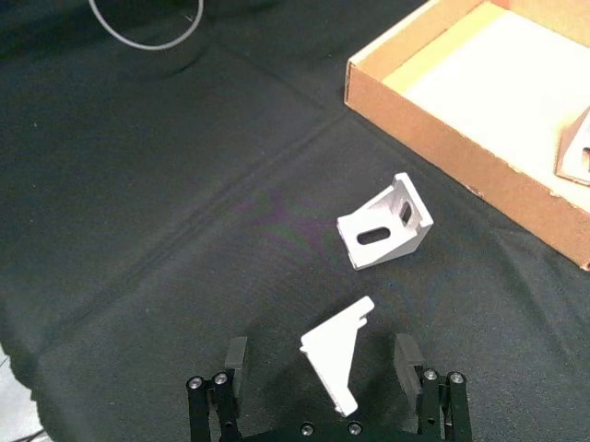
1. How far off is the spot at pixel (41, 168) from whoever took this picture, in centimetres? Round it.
Somewhere near 26 centimetres.
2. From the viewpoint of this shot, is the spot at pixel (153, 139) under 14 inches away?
yes
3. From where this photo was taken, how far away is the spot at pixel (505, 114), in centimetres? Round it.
That's 28 centimetres.
